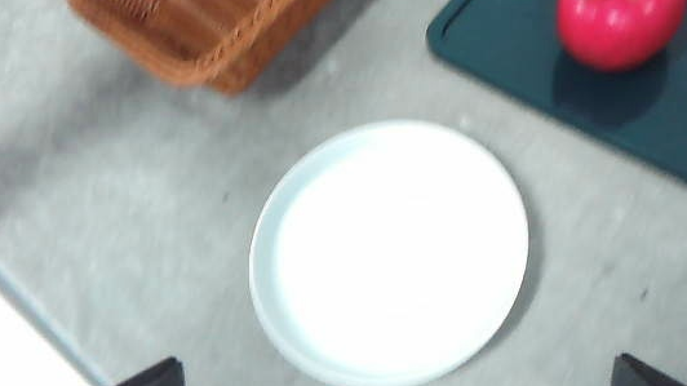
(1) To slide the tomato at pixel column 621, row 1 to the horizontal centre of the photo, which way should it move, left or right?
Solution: left
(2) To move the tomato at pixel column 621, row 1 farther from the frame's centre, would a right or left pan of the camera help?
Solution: left
